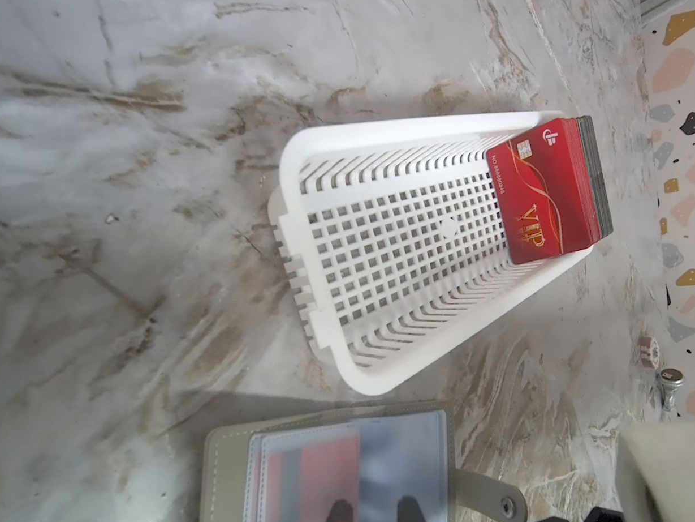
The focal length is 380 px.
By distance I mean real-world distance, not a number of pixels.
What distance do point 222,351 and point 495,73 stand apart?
0.974 ft

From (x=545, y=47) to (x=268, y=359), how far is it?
1.287 ft

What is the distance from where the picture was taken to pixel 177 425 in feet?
0.489

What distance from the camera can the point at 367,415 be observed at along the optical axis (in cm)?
19.9

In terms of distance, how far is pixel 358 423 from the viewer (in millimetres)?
188

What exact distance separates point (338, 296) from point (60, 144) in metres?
0.122

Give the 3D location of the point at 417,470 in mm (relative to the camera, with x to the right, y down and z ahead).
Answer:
(40, 111, 203)

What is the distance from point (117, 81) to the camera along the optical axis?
158 millimetres

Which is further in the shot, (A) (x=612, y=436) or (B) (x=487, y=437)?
(A) (x=612, y=436)

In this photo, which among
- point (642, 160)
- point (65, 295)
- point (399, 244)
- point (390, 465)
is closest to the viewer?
point (65, 295)

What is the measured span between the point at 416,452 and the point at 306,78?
197 millimetres

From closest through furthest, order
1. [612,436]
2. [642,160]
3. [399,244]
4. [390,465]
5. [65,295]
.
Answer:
[65,295]
[390,465]
[399,244]
[612,436]
[642,160]

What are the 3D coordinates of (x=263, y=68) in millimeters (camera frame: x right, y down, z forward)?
(-39, -84, 196)

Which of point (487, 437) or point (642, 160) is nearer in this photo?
point (487, 437)

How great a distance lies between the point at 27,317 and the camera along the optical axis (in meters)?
0.131

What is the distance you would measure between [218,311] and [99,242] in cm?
4.7

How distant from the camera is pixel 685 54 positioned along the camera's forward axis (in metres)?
0.600

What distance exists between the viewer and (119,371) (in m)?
0.142

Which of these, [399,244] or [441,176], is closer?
[399,244]

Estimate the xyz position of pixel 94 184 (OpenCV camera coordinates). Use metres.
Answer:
(-0.090, -0.025, 0.148)

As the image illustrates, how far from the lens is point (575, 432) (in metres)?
0.327

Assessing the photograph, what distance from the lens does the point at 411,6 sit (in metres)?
0.268

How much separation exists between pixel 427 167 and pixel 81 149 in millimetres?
182
